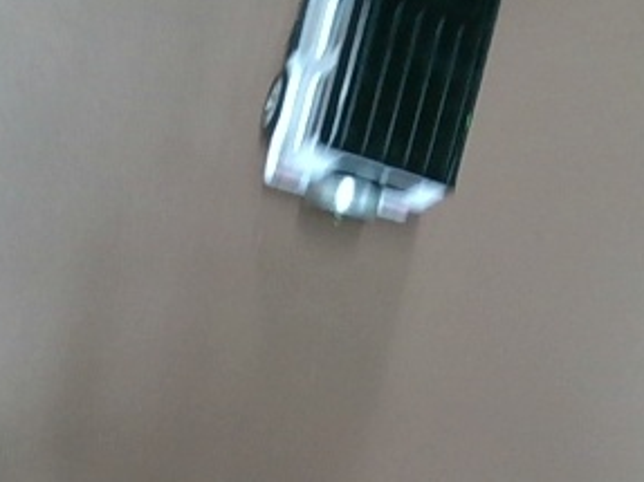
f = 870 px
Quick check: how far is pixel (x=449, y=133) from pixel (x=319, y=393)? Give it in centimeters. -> Roughly 9.2cm.
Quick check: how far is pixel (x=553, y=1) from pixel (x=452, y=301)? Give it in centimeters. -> Roughly 10.7cm.
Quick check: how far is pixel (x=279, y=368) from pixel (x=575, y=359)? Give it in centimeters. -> Roughly 10.9cm.
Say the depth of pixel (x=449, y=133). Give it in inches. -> I'd say 9.8in.
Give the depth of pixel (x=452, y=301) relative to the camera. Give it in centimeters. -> About 29.2cm from the camera.
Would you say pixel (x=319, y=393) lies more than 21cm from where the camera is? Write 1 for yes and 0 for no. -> 1
